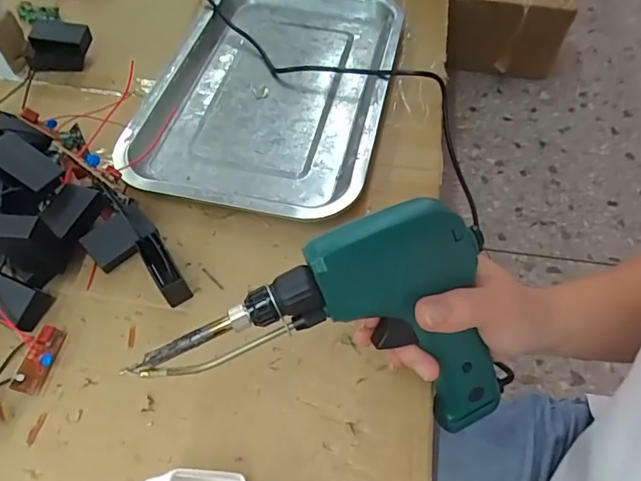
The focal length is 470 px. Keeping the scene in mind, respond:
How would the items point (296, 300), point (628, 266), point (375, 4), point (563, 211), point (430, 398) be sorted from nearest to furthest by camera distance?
point (296, 300), point (430, 398), point (628, 266), point (375, 4), point (563, 211)

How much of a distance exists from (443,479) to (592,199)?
1.34 meters

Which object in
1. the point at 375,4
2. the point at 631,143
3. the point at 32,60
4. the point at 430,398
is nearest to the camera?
the point at 430,398

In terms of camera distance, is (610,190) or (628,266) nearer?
(628,266)

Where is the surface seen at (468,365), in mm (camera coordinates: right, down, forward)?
(91, 76, 285)

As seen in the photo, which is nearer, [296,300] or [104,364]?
[296,300]

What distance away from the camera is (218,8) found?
497 mm

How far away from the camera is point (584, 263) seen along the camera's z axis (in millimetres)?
1277

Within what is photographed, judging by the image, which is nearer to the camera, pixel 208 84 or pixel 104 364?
pixel 104 364

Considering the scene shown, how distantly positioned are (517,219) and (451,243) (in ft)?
3.99

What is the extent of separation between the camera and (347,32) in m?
0.50

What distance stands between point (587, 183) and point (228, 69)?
4.360 feet

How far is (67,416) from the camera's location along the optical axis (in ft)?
0.99

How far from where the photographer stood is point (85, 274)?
0.35 meters

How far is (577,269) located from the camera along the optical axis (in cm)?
126.9

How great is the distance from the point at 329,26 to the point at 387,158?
0.20 meters

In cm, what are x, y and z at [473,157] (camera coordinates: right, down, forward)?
(49.4, -26.8, 149.0)

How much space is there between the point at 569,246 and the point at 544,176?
25.1 cm

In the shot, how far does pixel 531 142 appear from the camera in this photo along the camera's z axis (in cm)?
154.6

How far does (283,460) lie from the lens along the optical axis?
286 millimetres

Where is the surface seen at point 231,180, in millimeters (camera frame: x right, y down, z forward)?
(-75, -51, 394)

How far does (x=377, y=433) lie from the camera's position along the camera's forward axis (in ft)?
0.95

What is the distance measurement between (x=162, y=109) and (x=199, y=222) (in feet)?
0.42
